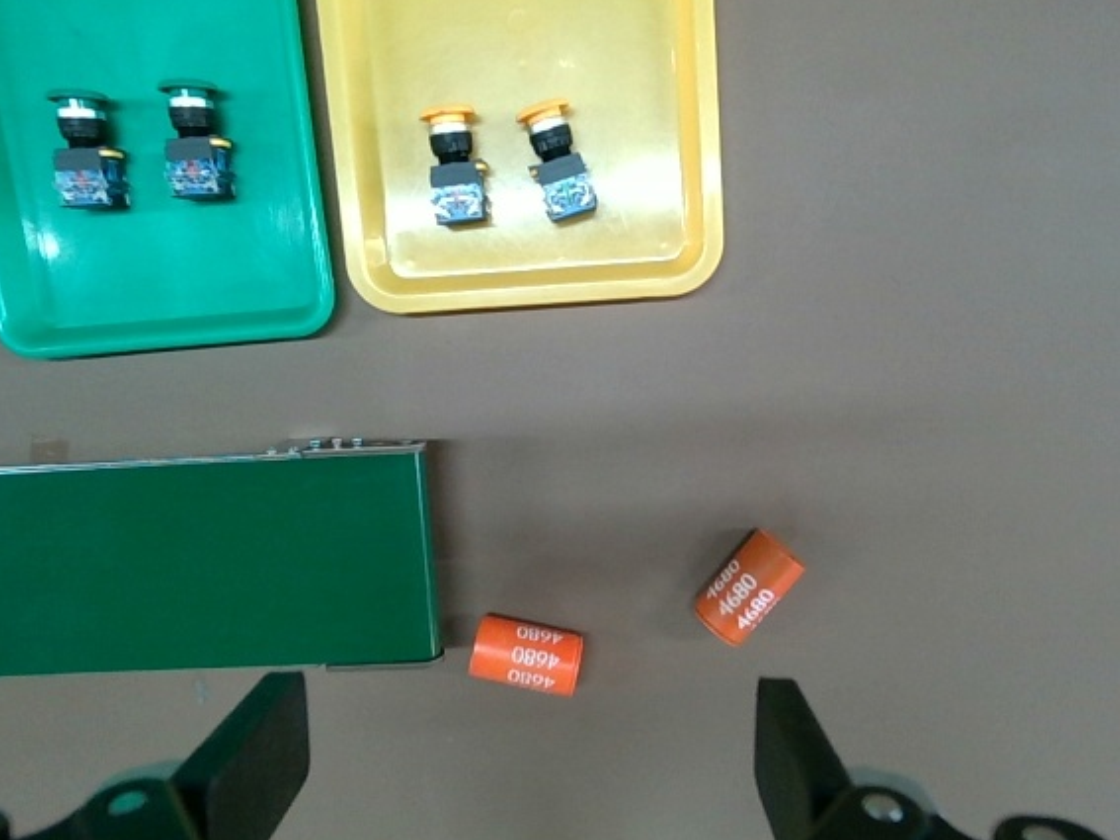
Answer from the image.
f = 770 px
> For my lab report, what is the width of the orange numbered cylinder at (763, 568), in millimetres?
Approx. 45 millimetres
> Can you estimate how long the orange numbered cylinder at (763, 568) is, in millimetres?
Approx. 81 millimetres
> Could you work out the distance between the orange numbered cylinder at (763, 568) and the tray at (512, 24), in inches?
Approx. 16.8 inches
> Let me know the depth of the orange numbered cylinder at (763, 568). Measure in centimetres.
Approx. 56.1 centimetres
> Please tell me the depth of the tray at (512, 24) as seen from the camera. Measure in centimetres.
Approx. 53.4 centimetres
